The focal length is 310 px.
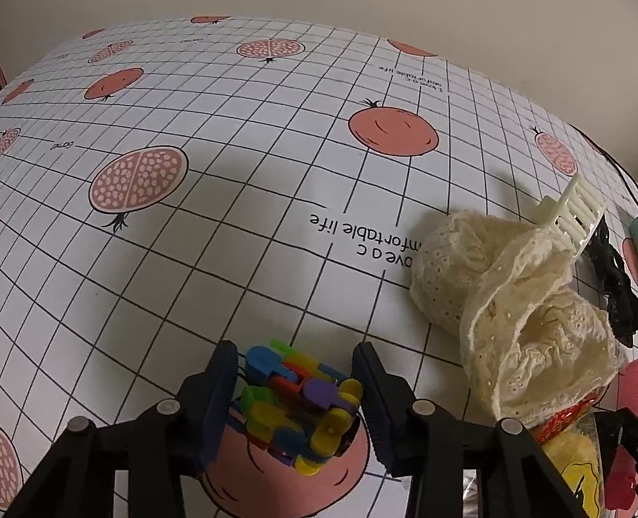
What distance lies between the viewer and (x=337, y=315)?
14.9 cm

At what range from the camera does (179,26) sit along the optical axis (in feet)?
1.127

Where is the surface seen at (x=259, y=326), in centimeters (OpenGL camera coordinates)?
(-2.8, -3.2, -14.2)

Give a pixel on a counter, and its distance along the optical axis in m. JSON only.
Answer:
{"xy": [243, 236], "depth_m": 0.165}

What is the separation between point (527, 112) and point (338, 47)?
0.251 meters

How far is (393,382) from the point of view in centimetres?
9.2

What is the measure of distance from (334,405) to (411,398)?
0.083 feet

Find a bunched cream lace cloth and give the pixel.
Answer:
(509, 307)

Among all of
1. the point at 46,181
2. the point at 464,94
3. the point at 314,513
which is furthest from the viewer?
the point at 464,94

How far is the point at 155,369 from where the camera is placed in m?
0.125

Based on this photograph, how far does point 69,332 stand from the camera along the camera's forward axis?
12.6 cm

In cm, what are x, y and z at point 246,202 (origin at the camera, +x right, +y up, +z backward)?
(-4.2, 3.3, -17.7)

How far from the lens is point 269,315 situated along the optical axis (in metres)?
0.145

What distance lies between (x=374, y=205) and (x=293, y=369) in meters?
0.117

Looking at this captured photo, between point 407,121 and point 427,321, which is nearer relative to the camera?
point 427,321

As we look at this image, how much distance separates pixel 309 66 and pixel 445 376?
296 millimetres

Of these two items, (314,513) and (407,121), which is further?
(407,121)

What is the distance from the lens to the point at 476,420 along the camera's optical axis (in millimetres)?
127

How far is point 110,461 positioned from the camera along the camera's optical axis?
5.5 centimetres
